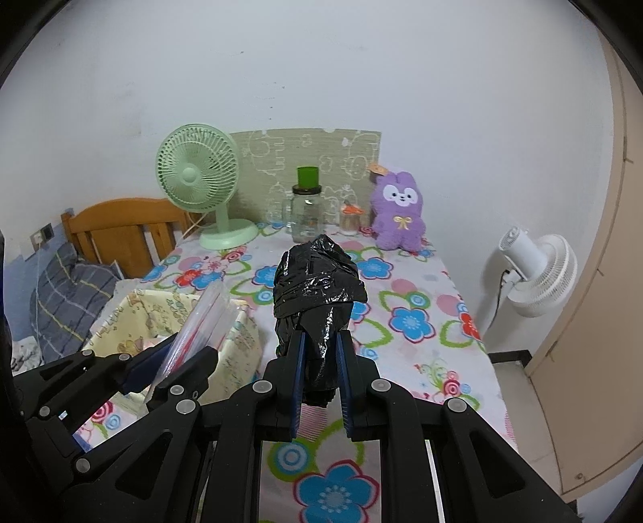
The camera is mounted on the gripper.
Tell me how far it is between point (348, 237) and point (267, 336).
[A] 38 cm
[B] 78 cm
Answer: [A] 38 cm
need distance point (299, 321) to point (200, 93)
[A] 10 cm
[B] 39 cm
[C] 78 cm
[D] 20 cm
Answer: [C] 78 cm
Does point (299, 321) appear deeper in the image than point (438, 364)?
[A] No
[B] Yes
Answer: [A] No
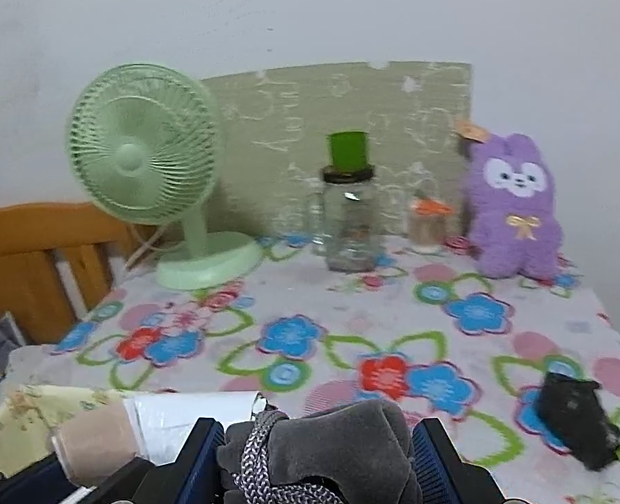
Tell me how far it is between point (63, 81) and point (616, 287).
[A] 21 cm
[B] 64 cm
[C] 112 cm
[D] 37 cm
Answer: [C] 112 cm
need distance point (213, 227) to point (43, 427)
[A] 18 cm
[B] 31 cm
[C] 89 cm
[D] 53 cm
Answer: [D] 53 cm
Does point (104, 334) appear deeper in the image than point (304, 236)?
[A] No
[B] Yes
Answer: [A] No
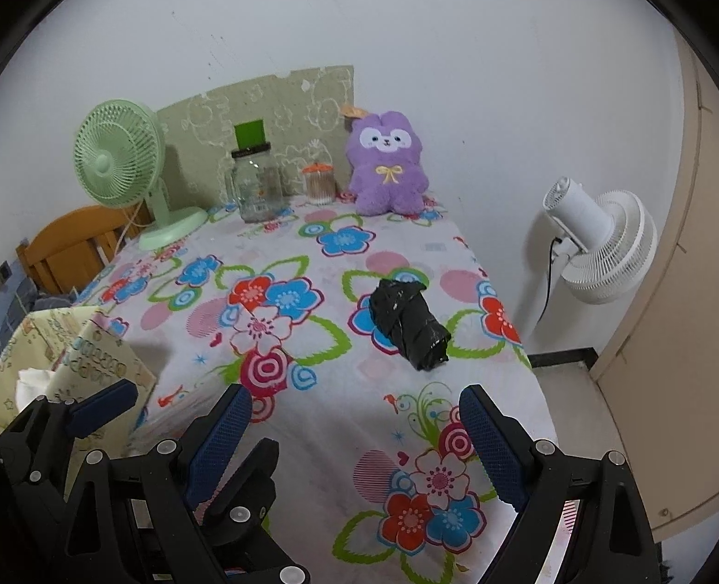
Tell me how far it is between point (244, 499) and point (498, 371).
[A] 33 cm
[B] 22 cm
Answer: [B] 22 cm
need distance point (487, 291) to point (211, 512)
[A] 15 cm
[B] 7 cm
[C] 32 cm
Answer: [C] 32 cm
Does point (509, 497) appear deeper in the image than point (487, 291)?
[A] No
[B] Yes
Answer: [A] No
